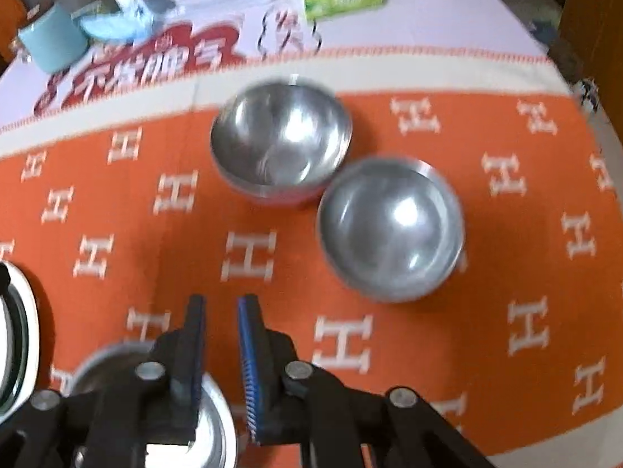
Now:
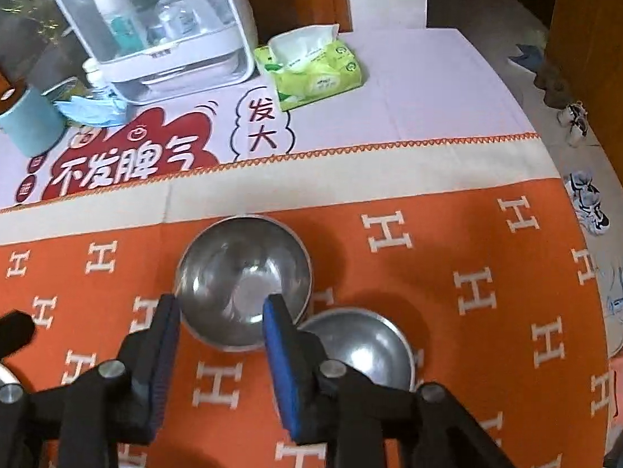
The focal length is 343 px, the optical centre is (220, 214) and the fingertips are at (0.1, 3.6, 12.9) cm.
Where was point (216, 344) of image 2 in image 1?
[255, 190]
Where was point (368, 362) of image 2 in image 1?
[412, 214]
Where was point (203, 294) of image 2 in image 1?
[237, 144]
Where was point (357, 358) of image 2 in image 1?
[402, 210]
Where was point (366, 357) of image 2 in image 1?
[410, 209]
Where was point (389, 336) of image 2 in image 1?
[432, 185]
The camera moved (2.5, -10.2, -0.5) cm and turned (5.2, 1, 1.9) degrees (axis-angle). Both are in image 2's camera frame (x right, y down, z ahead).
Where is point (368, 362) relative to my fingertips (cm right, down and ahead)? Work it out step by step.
Match in image 1: (412, 214)
Lens distortion: too large to triangulate
Estimated depth ≈ 23.6 cm
Right of the camera ≈ 11.8 cm
Down from the camera ≈ 11.8 cm
From the fingertips = (right, down, depth) - fingertips = (11.8, 11.8, 23.6) - (0.1, 3.6, 12.9) = (11.7, 8.2, 10.7) cm
Is that point where the fingertips would close? no
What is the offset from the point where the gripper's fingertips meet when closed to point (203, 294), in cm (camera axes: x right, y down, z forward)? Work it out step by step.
Match in image 1: (237, 144)
Lens distortion: small
Without the rotation = (237, 144) rotated by (-5.2, -1, -1.9) degrees = (229, 176)
Disparity in y = 176 - 294 = -118 px
Pixels from centre = 176 - 214 = -38 px
Depth = (focal length · move down - pixels from centre · move ahead) / disparity = (343 · (-10.2) - (-38) · (-0.5)) / (-118) = (-3498.6 - 19) / (-118) = -3517.6 / (-118) = 29.8 cm
Right of the camera ≈ -1.5 cm
Down from the camera ≈ 7.1 cm
From the fingertips = (right, down, depth) - fingertips = (-1.5, 7.1, 29.8) - (0.1, 3.6, 12.9) = (-1.6, 3.5, 16.9) cm
Is that point where the fingertips would close? no
